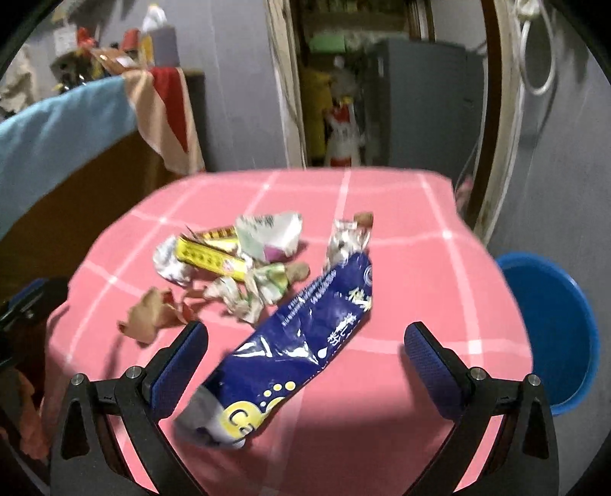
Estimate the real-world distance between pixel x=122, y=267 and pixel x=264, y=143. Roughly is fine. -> 55 centimetres.
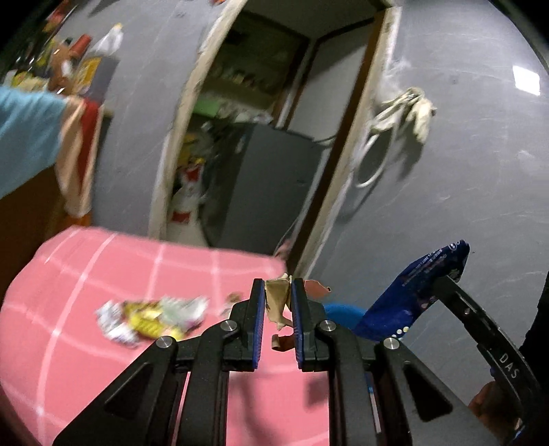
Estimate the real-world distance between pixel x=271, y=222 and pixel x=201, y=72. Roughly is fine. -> 94 centimetres.
